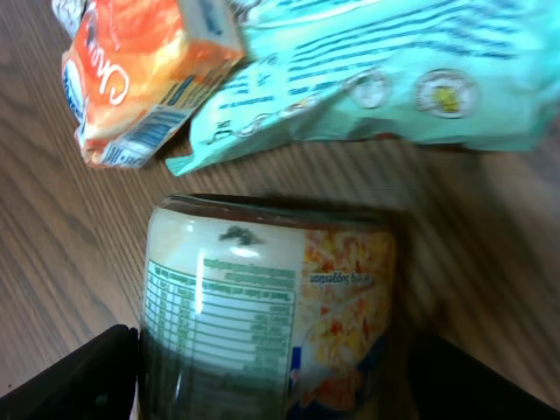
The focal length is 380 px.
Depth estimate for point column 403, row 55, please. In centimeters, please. 8.7 centimeters
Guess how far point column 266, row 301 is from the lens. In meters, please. 0.076 meters
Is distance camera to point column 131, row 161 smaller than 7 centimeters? no
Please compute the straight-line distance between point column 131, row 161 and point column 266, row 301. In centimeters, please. 9.9 centimeters
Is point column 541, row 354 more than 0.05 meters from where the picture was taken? yes
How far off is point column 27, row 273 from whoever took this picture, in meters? 0.201 meters
